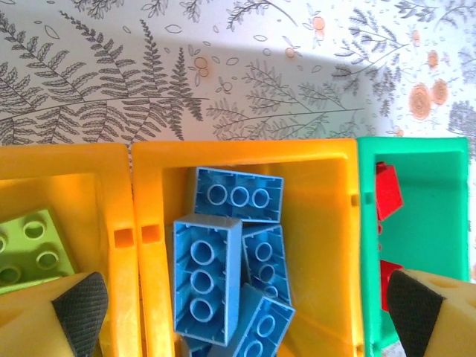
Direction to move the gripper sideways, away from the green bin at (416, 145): left.
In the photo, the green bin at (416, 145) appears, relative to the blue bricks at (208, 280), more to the right.
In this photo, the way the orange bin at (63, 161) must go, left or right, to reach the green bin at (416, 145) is right.
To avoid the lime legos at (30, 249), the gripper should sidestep right.
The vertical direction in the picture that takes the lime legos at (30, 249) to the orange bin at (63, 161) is up.
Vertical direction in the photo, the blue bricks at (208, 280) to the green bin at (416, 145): up.
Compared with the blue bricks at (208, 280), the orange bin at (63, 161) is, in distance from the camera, closer.
